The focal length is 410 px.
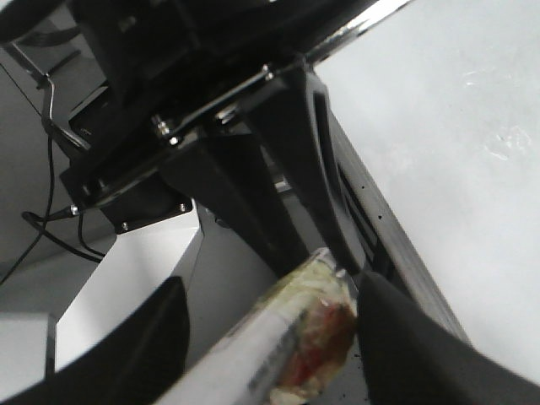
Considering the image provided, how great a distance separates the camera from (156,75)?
132 millimetres

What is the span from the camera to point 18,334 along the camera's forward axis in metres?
0.16

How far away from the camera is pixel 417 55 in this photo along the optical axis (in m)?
0.34

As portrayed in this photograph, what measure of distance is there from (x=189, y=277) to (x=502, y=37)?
0.41 m

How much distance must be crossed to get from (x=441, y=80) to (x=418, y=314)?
0.896 feet

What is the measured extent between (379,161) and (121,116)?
0.818 ft

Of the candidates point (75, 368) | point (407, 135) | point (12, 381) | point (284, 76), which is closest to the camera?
point (75, 368)

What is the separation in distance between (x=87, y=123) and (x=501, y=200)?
13.48 inches

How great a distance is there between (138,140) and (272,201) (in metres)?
0.06

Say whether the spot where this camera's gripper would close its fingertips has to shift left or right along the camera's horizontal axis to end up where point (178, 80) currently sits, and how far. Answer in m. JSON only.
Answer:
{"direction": "left", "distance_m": 0.032}

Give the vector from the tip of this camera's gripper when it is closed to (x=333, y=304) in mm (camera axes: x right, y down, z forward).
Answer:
(17, 0, 2)

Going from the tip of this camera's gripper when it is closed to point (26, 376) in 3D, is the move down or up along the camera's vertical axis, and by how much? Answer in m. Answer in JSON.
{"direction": "down", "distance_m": 0.035}

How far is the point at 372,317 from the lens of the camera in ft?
0.32

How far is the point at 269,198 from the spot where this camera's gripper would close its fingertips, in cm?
4.2

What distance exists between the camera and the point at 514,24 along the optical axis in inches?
11.02

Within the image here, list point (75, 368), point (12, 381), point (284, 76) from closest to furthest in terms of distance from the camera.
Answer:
point (75, 368), point (284, 76), point (12, 381)

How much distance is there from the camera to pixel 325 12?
13.6 centimetres

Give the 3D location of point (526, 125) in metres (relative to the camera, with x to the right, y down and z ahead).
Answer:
(0.159, -0.043, 0.262)

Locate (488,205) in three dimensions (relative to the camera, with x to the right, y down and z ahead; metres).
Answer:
(0.141, 0.008, 0.272)

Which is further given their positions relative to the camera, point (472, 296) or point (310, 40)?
point (472, 296)

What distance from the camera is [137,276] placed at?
0.48 metres

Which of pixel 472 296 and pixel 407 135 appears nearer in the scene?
pixel 472 296

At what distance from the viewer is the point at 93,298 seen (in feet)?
1.59

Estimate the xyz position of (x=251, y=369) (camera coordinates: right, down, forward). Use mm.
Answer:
(-5, 37, 87)

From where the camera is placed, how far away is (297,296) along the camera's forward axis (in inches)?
4.58

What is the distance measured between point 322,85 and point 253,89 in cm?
2.5

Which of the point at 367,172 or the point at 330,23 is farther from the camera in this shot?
the point at 367,172
